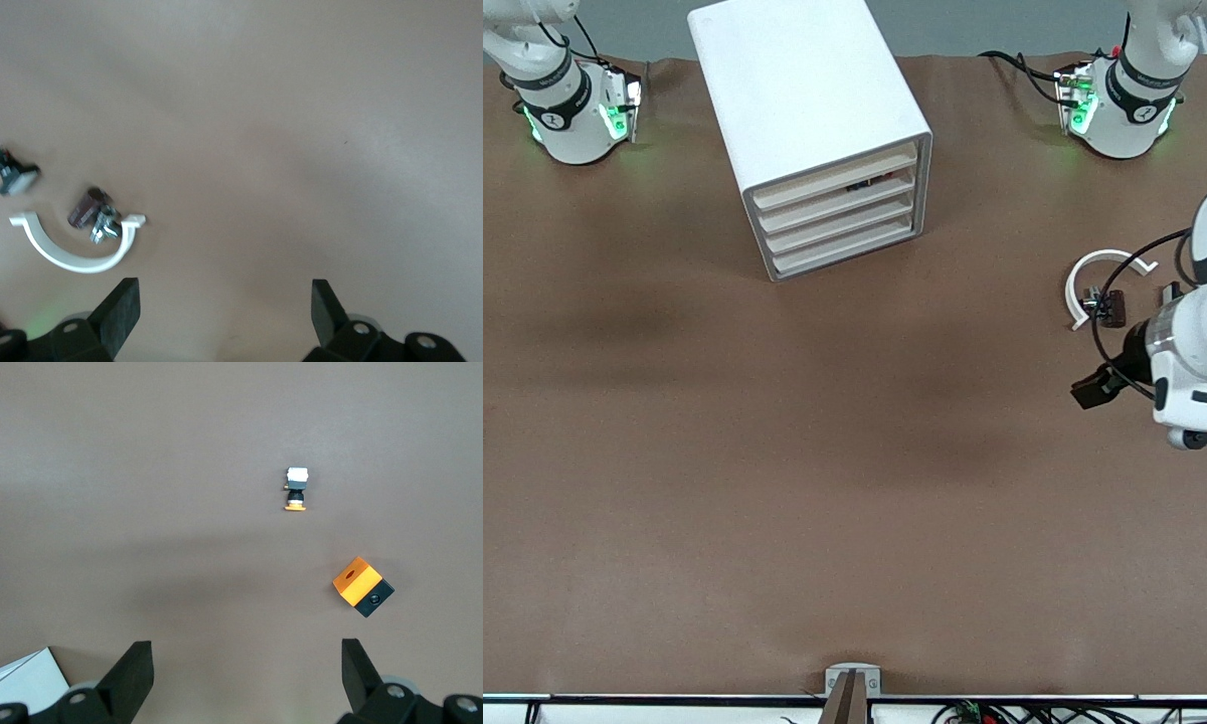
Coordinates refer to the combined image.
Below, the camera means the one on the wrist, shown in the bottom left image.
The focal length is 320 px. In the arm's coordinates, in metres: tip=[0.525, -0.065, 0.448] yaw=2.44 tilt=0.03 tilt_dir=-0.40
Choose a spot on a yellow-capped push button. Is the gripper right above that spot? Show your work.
Yellow-capped push button: at (296, 487)
Spot straight below the gripper: (268, 529)
Offset right in the image ≈ 0.052 m
Offset up in the image ≈ 0.078 m
Image right, in the arm's axes = (cos(yaw), sin(yaw)) = (cos(2.44), sin(2.44)) = (-0.764, 0.645)
Image up, in the arm's axes = (-sin(yaw), cos(yaw)) = (-0.645, -0.764)
Move = offset right × image right + offset up × image up = 0.052 × (-0.764, 0.645) + 0.078 × (-0.645, -0.764) = (-0.090, -0.026) m
Target = tip + move = (0.525, -0.065) + (-0.090, -0.026) = (0.435, -0.091) m
Distance to move = √((-0.090)² + (-0.026)²) = 0.094 m
Lined up (within 0.02 m)? 0.094 ≥ 0.02, so no
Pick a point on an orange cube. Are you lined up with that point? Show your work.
Orange cube: at (363, 586)
Spot straight below the gripper: (268, 529)
Offset right in the image ≈ 0.164 m
Offset up in the image ≈ -0.090 m
Image right, in the arm's axes = (cos(yaw), sin(yaw)) = (cos(2.44), sin(2.44)) = (-0.764, 0.645)
Image up, in the arm's axes = (-sin(yaw), cos(yaw)) = (-0.645, -0.764)
Move = offset right × image right + offset up × image up = 0.164 × (-0.764, 0.645) + (-0.090) × (-0.645, -0.764) = (-0.067, 0.175) m
Target = tip + move = (0.525, -0.065) + (-0.067, 0.175) = (0.458, 0.110) m
Distance to move = √((-0.067)² + 0.175²) = 0.187 m
Lined up (within 0.02 m)? 0.187 ≥ 0.02, so no
